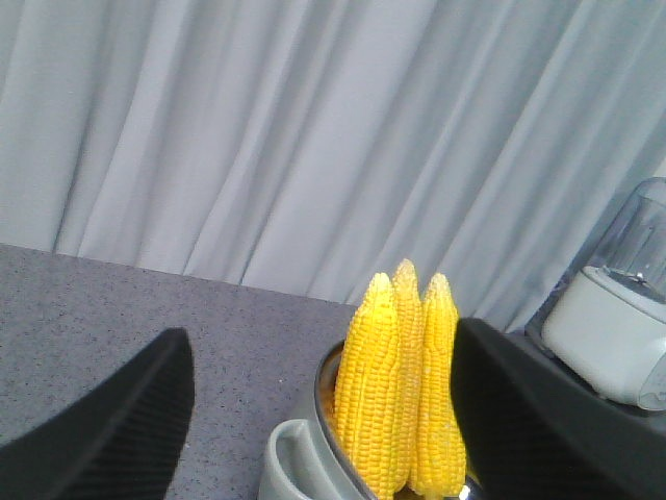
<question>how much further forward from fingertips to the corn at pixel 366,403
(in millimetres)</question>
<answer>183</answer>
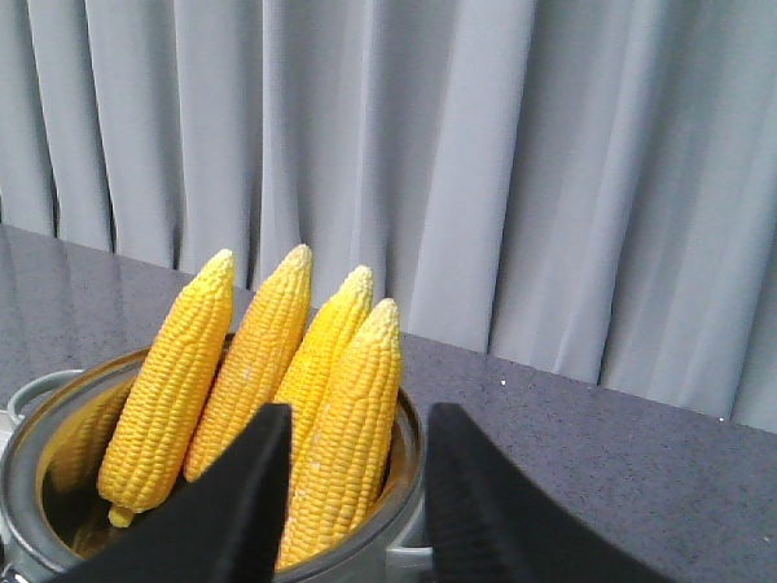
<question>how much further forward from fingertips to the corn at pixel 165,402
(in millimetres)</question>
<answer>261</answer>
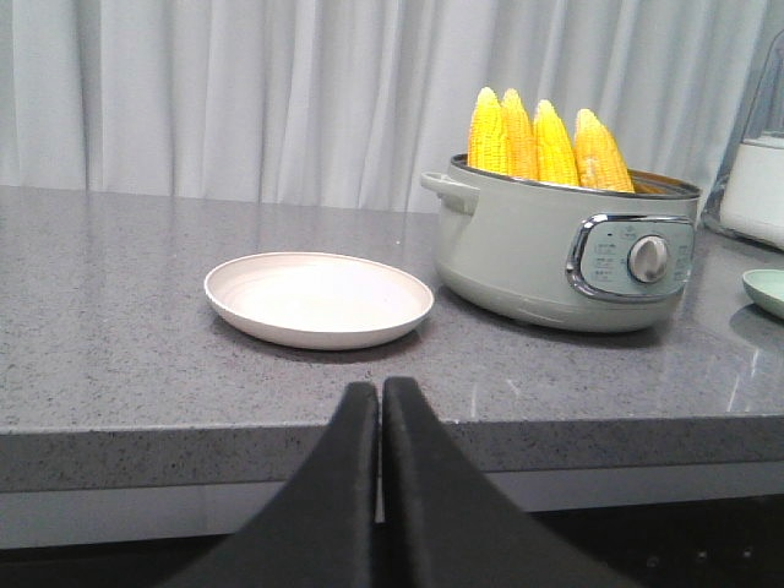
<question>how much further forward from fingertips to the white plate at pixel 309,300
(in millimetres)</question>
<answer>398</answer>
